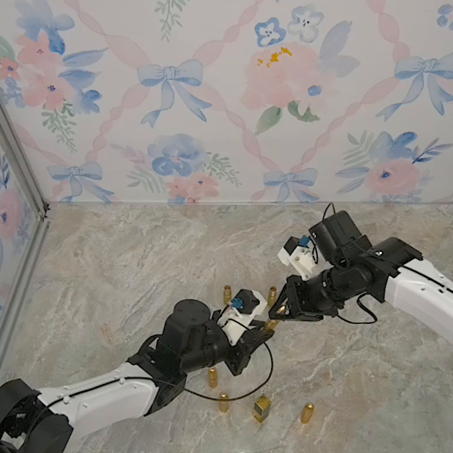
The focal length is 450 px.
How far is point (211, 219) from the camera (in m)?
1.208
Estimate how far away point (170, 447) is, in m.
0.842
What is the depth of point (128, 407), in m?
0.585
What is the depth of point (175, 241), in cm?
115.8
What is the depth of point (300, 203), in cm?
125.7
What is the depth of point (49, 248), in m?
1.149
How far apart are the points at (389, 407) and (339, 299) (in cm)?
33.3
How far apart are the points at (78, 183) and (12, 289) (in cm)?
32.5
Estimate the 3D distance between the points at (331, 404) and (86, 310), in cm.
57.4
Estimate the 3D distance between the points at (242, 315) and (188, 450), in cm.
31.0
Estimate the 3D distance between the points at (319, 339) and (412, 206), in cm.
51.0
